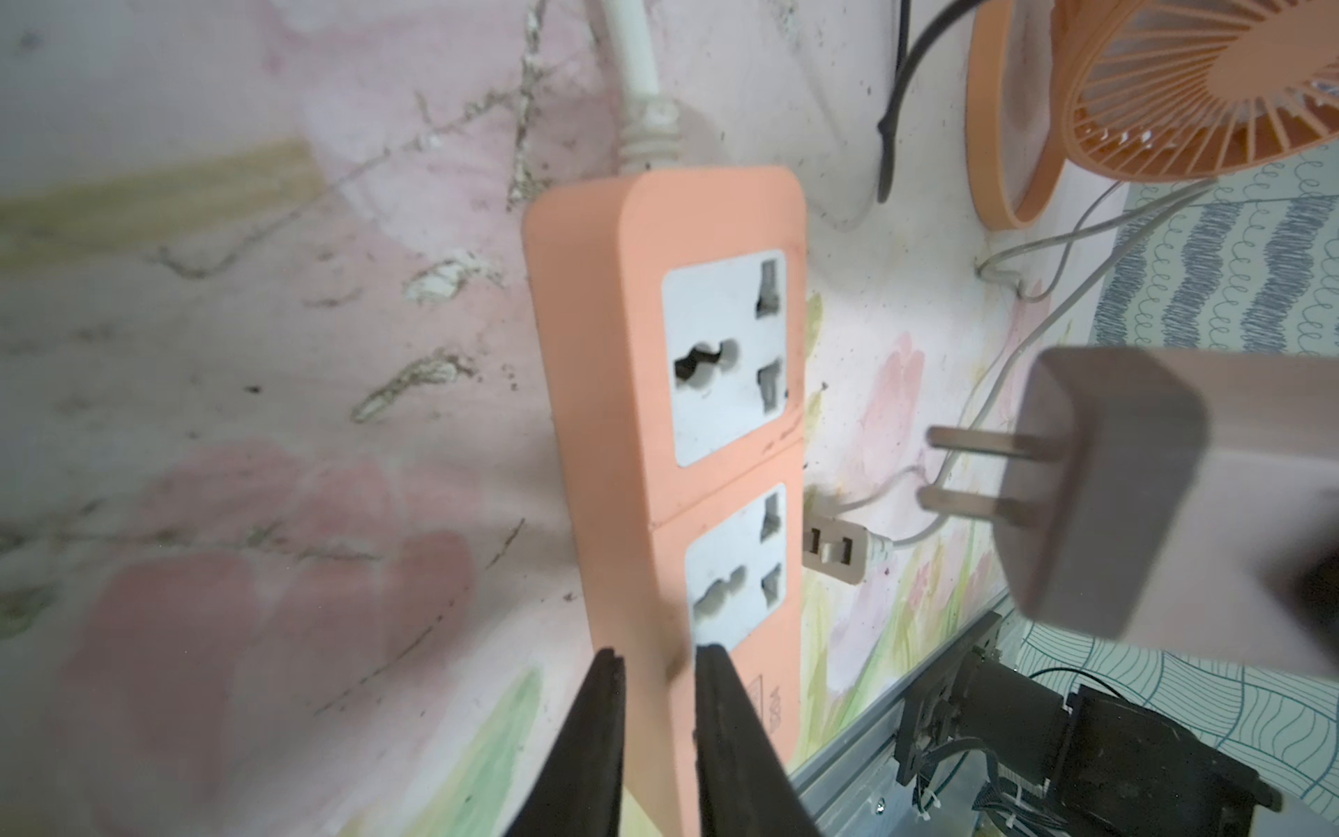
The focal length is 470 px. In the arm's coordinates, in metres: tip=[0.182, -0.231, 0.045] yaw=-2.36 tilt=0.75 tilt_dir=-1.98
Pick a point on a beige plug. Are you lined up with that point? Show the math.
Beige plug: at (1088, 493)
Where the gripper would land if it went straight down: (657, 671)
Gap right in the image ≈ 0.034 m
Gap up in the image ≈ 0.044 m
Image right, in the arm's axes = (cos(yaw), sin(yaw)) = (cos(-2.36), sin(-2.36)) = (-0.710, -0.704)
Image up, in the arm's axes = (-sin(yaw), cos(yaw)) = (0.704, -0.710)
Move = gap right × image right + gap up × image up = 0.034 × (-0.710, -0.704) + 0.044 × (0.704, -0.710) = (0.007, -0.055) m
Target = tip + move = (0.182, -0.231) + (0.007, -0.055) = (0.189, -0.286) m
Distance to move = √(0.007² + (-0.055)²) = 0.055 m
Lined up (within 0.02 m)? 0.055 ≥ 0.02, so no
